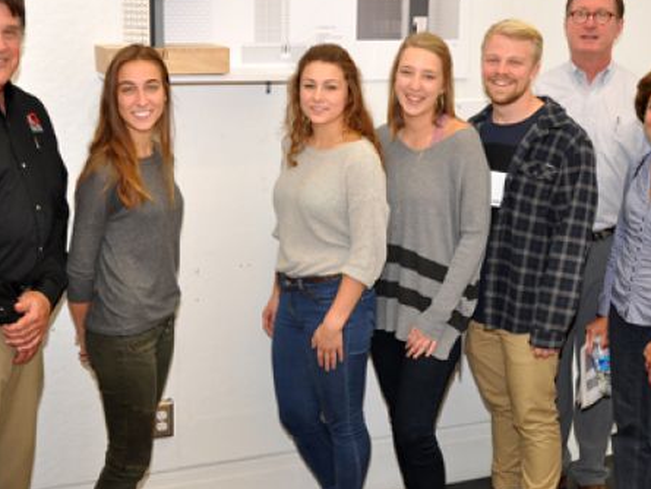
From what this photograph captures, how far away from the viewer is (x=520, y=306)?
2.93 meters

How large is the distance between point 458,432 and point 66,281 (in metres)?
1.91

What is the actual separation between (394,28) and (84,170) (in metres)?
1.36

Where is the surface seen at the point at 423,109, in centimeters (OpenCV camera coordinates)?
(29, -40, 282)

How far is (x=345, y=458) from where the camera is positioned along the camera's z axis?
2955 millimetres

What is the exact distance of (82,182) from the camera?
258 cm

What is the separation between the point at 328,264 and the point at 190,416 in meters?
1.02

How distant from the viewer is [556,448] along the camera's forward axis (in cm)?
311

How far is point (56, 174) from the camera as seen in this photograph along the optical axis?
2626mm

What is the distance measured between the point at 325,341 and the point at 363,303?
0.17 m

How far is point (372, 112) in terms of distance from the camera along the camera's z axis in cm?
352

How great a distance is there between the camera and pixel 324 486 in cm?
309

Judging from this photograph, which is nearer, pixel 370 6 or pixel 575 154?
pixel 575 154

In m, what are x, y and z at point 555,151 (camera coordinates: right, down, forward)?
(0.68, -0.28, 2.84)

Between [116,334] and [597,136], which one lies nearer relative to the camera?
[116,334]

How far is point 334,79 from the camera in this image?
2.77m

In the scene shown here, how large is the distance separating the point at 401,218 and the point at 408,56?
0.48 meters

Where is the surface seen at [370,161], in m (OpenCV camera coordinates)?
(0.13, -0.24, 2.75)

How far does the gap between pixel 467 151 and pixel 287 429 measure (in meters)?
1.04

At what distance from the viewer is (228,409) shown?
3541 mm
